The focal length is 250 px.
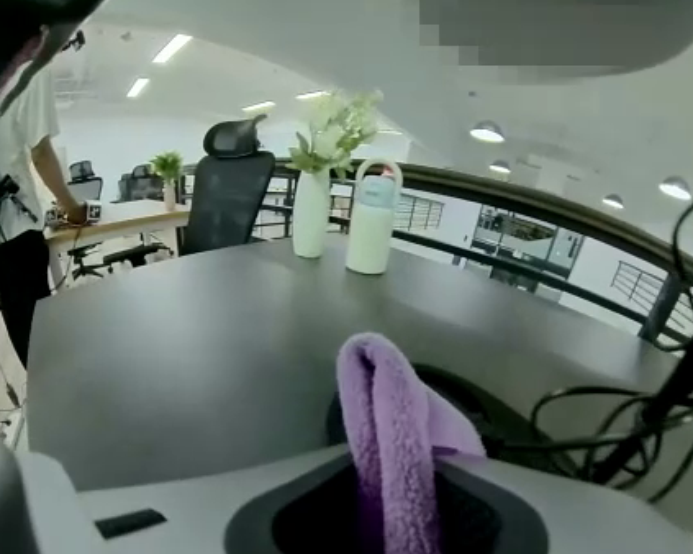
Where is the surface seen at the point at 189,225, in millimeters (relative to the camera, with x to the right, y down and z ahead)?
(-717, -249, 1075)

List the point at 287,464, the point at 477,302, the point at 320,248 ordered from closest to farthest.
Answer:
the point at 287,464 → the point at 477,302 → the point at 320,248

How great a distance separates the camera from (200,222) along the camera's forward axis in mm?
1035

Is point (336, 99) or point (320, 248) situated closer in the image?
point (336, 99)

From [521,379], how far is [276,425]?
258 millimetres

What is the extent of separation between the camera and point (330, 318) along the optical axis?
31.3 centimetres

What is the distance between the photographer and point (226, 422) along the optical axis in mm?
157

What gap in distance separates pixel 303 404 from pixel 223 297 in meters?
0.229

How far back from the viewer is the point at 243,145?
2.947 ft

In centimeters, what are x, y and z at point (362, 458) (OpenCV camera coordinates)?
(0.4, 6.4, 7.3)

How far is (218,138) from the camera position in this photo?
961mm

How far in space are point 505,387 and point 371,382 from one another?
0.206 m

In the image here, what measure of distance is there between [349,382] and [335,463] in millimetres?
32

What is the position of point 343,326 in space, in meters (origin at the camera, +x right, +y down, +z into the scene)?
(-0.005, 0.060, 0.297)

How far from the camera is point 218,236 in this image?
97.9 cm

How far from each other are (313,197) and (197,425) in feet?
1.479

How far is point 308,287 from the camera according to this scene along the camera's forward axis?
401 millimetres

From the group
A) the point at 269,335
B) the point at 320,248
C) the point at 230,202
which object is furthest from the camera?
the point at 230,202

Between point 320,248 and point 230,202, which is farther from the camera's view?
point 230,202

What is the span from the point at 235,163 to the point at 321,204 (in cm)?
64.4

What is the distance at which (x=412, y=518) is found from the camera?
51mm

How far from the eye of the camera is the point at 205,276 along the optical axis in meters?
0.411

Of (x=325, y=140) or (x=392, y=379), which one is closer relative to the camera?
(x=392, y=379)
